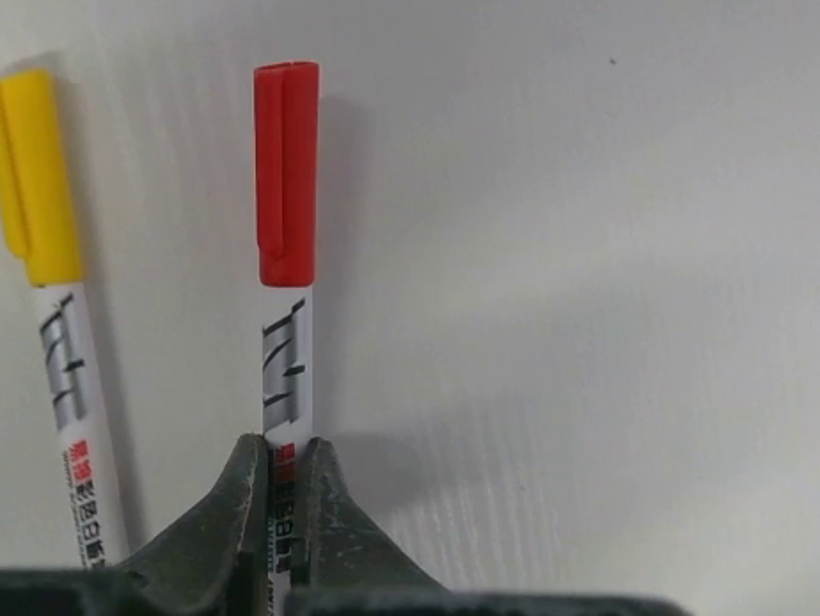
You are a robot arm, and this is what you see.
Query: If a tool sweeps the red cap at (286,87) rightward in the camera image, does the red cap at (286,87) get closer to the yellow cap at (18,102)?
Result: no
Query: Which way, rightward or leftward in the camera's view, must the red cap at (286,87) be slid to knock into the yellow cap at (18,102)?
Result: leftward
